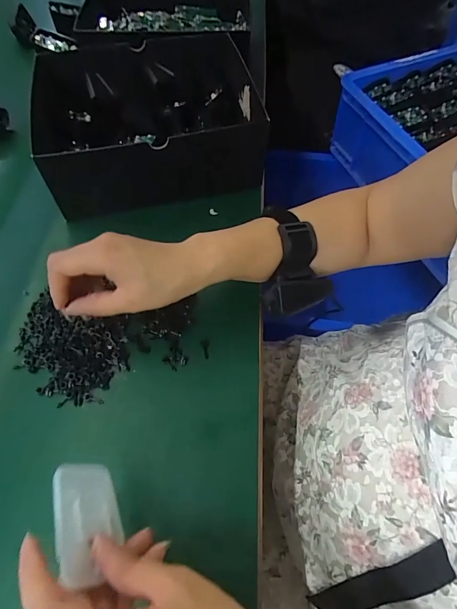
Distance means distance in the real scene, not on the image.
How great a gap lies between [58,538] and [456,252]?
303 millimetres

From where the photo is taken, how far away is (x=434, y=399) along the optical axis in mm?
221

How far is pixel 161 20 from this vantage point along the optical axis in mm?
487

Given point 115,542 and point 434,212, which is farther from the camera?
point 434,212

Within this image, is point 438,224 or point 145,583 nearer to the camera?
point 145,583

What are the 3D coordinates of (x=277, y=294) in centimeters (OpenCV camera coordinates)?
(4.4, -0.9, 33.1)

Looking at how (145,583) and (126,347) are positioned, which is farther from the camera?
(126,347)

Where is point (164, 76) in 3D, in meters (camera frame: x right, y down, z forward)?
(-0.080, -0.287, 0.461)

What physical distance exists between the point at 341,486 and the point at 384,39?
0.80 meters

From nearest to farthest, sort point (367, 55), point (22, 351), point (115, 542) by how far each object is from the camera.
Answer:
point (115, 542) → point (22, 351) → point (367, 55)

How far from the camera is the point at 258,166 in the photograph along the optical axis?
42.2 cm

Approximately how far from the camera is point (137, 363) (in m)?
0.34

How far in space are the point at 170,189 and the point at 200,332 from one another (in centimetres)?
17.4

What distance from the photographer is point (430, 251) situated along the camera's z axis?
334mm

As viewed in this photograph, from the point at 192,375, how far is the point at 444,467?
0.20 m

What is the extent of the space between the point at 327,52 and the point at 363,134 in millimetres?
305

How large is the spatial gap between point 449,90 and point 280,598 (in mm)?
734

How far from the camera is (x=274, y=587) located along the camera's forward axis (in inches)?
14.41

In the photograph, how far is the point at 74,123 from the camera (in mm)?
445

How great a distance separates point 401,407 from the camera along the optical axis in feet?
1.01

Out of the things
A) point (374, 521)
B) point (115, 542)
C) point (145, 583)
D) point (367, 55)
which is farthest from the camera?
point (367, 55)

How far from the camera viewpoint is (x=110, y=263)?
0.918 feet

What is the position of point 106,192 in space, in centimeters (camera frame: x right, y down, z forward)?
(-13.1, -12.1, 39.3)
